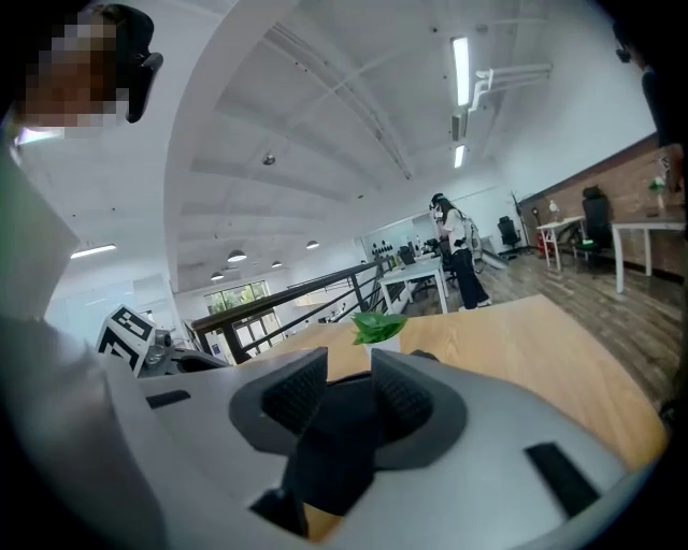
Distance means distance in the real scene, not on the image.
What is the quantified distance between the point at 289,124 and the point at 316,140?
694 mm

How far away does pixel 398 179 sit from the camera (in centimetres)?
524.1

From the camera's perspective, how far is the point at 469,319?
0.461 meters

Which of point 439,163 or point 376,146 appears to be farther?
point 439,163

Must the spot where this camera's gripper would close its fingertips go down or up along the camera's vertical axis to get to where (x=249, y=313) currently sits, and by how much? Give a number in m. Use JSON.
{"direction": "down", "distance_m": 0.198}

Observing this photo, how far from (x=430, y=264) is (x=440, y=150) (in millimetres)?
3833

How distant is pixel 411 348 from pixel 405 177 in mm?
5960

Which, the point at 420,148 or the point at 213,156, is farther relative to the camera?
the point at 420,148

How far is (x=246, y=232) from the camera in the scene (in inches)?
196.26

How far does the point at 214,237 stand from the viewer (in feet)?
13.800

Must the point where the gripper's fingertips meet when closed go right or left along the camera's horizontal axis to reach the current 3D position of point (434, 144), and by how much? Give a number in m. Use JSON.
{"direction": "right", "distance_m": 2.297}

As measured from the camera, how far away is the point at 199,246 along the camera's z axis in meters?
4.195

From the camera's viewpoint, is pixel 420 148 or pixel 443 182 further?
pixel 443 182

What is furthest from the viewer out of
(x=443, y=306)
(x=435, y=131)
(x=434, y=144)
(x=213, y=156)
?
(x=434, y=144)

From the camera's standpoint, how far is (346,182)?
4.659m

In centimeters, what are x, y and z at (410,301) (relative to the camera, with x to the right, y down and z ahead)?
(122.2, 59.4, 294.6)

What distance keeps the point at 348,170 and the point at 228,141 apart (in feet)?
9.887

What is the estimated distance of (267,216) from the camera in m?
4.716

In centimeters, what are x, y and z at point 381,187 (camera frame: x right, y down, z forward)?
(130.8, -310.4, 561.1)

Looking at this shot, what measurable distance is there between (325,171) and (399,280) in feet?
11.577

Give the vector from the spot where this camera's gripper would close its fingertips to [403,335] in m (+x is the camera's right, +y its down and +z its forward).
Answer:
(0.212, 0.181, 0.430)

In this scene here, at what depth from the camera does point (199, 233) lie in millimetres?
3845

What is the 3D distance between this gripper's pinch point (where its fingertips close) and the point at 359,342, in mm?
287

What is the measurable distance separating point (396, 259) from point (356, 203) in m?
4.126

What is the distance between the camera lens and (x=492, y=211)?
11.866 ft

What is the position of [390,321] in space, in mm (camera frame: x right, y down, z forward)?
(112, 129, 387)

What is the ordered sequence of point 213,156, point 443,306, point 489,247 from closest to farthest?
point 443,306 → point 213,156 → point 489,247
